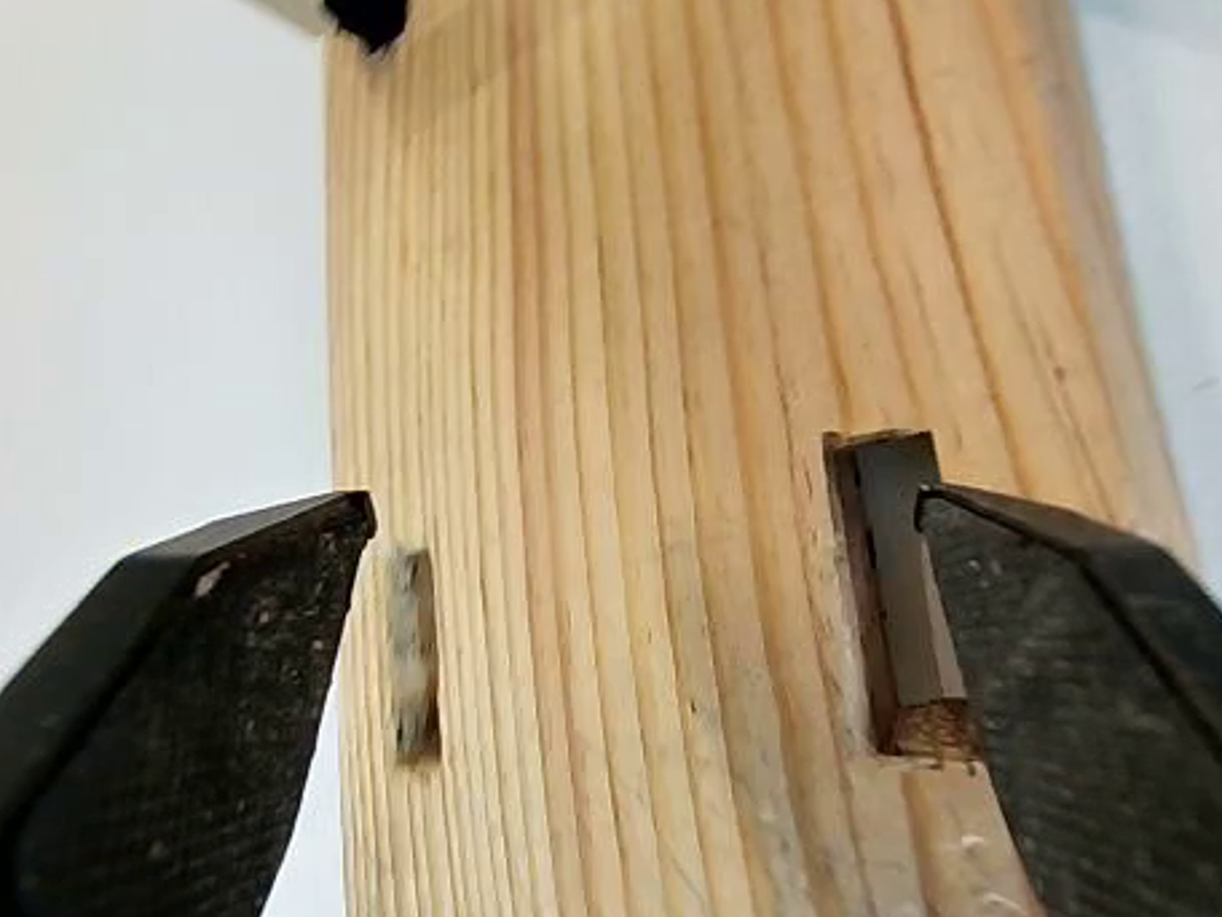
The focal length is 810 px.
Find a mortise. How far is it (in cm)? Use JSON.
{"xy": [909, 695], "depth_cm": 11.0}
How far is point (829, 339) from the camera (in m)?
0.119
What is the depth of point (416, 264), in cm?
18.0
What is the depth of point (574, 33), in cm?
16.0
